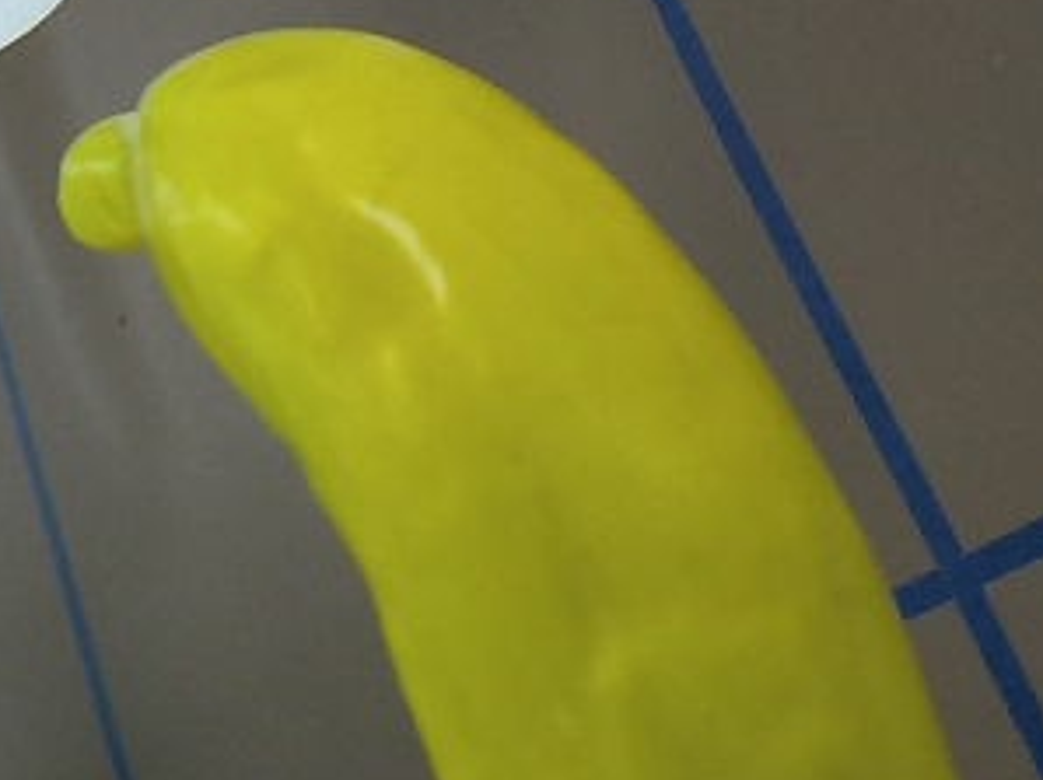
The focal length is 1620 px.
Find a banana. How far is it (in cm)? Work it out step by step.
Location: (656, 662)
Edges: (392, 653), (795, 419)
Apparent size = sqrt((795 - 392)^2 + (653 - 419)^2) = 466 px
True size: about 3.9 cm
Distance = focal length * true size / apparent size = 1620 * 3.9 / 466 = 13.6 cm
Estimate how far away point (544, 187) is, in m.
0.14
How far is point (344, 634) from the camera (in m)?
0.61
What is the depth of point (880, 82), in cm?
49.4
